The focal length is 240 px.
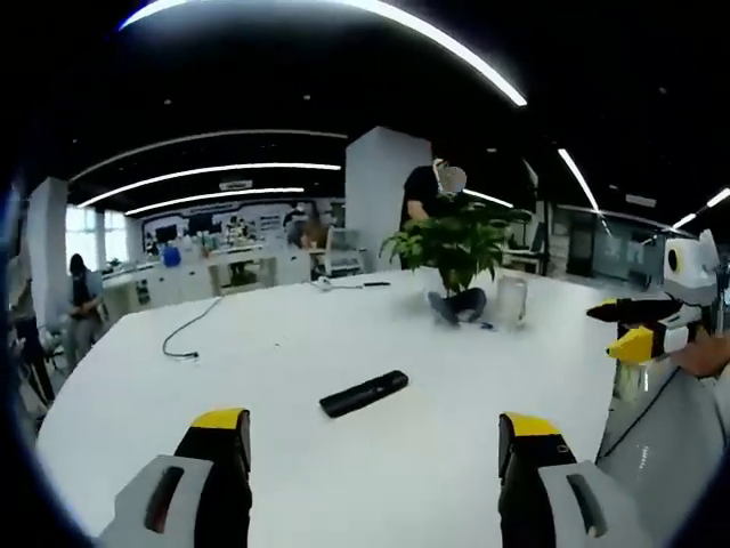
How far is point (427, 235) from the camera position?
2.275ft

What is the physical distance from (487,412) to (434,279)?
0.52 metres

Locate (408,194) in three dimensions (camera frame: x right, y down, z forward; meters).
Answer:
(0.217, -0.711, 1.581)

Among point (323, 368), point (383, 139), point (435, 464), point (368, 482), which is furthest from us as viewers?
point (383, 139)

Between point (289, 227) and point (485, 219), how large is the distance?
309.9 centimetres

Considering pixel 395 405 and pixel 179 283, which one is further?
pixel 179 283

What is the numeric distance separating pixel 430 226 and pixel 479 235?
15.2 cm

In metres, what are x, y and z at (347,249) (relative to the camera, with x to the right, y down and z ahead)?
(-0.404, -0.615, 3.135)

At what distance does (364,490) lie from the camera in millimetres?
196

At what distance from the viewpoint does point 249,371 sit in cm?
40.6

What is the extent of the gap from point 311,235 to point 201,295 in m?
1.55

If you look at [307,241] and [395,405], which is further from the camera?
[307,241]

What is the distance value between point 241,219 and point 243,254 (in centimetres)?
233.6

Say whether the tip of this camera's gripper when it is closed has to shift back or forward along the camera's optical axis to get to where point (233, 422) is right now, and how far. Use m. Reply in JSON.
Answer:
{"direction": "back", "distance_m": 0.045}

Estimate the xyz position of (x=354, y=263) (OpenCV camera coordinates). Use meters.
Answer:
(-0.309, -0.428, 3.123)

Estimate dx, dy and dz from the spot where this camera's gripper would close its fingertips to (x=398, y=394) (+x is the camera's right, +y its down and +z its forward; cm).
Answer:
(3.6, 10.7, 24.1)

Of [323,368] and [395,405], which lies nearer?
[395,405]

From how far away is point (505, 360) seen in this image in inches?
17.44

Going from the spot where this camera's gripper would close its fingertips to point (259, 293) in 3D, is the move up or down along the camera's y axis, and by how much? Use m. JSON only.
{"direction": "up", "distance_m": 0.059}

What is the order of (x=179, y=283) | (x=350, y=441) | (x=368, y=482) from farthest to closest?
(x=179, y=283), (x=350, y=441), (x=368, y=482)

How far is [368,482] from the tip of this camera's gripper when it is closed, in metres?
0.17

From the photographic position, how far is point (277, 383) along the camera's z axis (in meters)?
0.38

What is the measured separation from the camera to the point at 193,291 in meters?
2.04

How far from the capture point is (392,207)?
10.275ft

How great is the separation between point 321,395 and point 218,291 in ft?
9.86

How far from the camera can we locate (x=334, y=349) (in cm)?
50.9

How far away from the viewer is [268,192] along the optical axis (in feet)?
15.05
